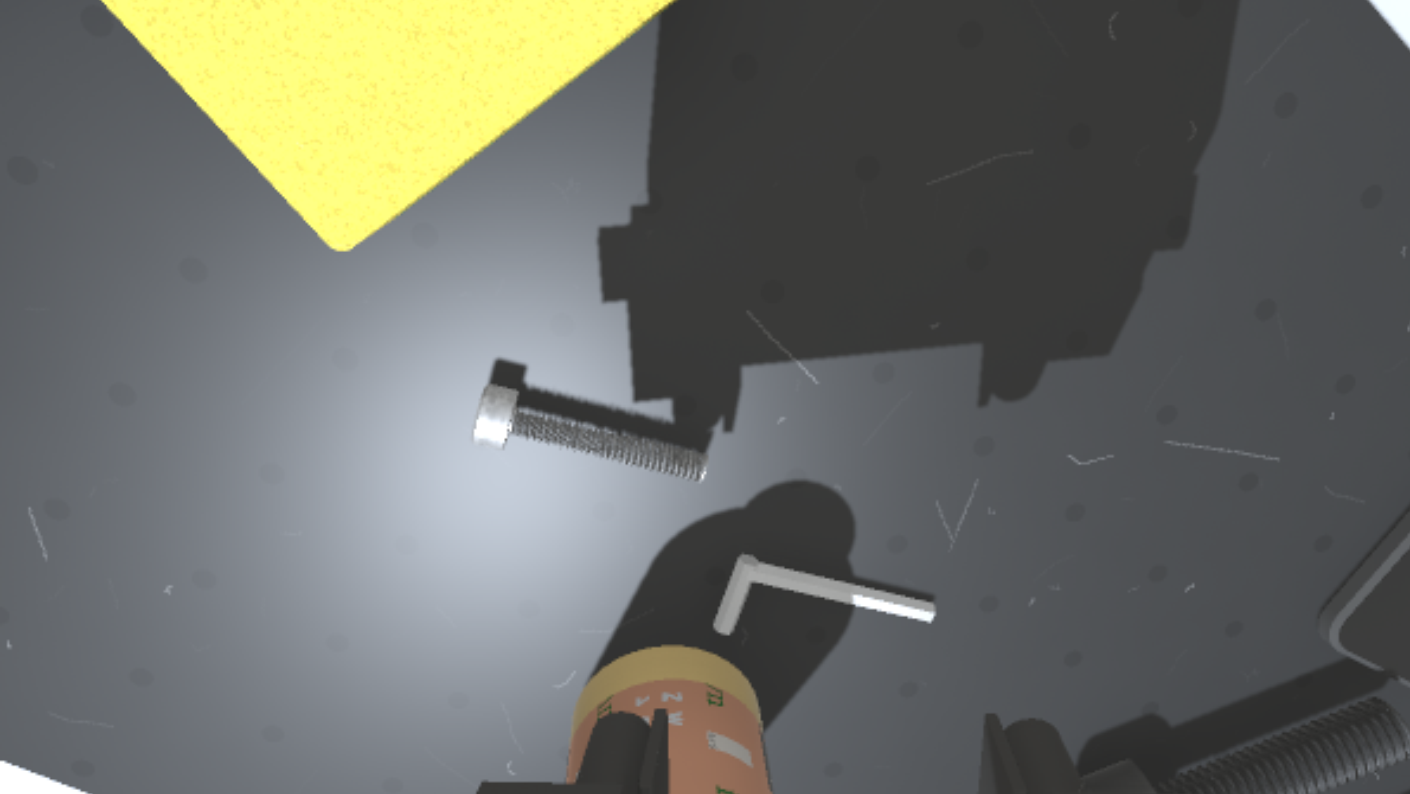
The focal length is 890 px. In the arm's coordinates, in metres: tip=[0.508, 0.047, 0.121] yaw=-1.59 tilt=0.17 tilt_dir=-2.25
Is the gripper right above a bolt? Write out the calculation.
Bolt: pixel (622, 446)
Where the gripper would land: (767, 526)
Error right in the image ≈ -0.039 m
Error up in the image ≈ 0.031 m
Image right, in the arm's axes = (cos(yaw), sin(yaw)) = (cos(-1.59), sin(-1.59)) = (-0.019, -1.000)
Image up, in the arm's axes = (-sin(yaw), cos(yaw)) = (1.000, -0.019)
Move = error right · image right + error up · image up = -0.039 · (-0.019, -1.000) + 0.031 · (1.000, -0.019) = (0.032, 0.038) m
Goal = tip + move = (0.508, 0.047) + (0.032, 0.038) = (0.540, 0.085) m
Distance to move = √(0.032² + 0.038²) = 0.050 m
Lined up (within 0.02 m)? 0.050 ≥ 0.02, so no
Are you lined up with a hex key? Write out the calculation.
Hex key: pixel (809, 586)
Where the gripper would land: (767, 526)
Error right in the image ≈ 0.011 m
Error up in the image ≈ -0.017 m
Image right, in the arm's axes = (cos(yaw), sin(yaw)) = (cos(-1.59), sin(-1.59)) = (-0.019, -1.000)
Image up, in the arm's axes = (-sin(yaw), cos(yaw)) = (1.000, -0.019)
Move = error right · image right + error up · image up = 0.011 · (-0.019, -1.000) + (-0.017) · (1.000, -0.019) = (-0.017, -0.011) m
Goal = tip + move = (0.508, 0.047) + (-0.017, -0.011) = (0.491, 0.036) m
Distance to move = √((-0.017)² + (-0.011)²) = 0.02025 m
Lined up (within 0.02 m)? 0.02025 ≥ 0.02, so no
